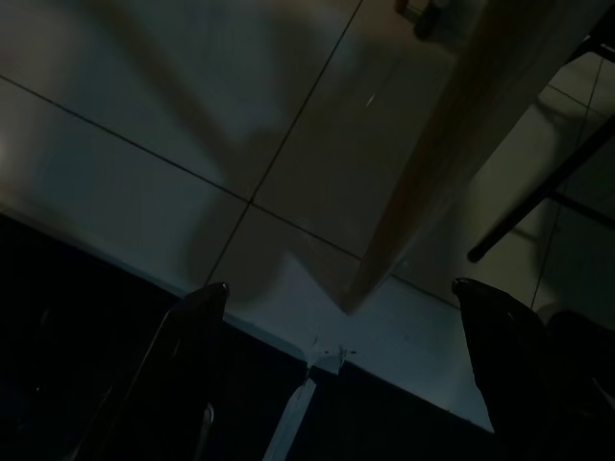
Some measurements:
Question: Distance from camera: which is greater, point (x=207, y=208) or point (x=367, y=52)? Format: JSON
Answer: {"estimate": "point (x=367, y=52)"}

Question: From this vantage point, how far off is point (x=400, y=298)? Answer in cm. Format: JSON
Answer: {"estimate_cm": 69.3}

Question: From this vantage point, how far off is point (x=150, y=151)? Answer in cm. Format: JSON
Answer: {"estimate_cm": 70.2}

Question: does point (x=307, y=221) sit further than 100 centimetres away from the lens
Format: JSON
Answer: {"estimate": false}

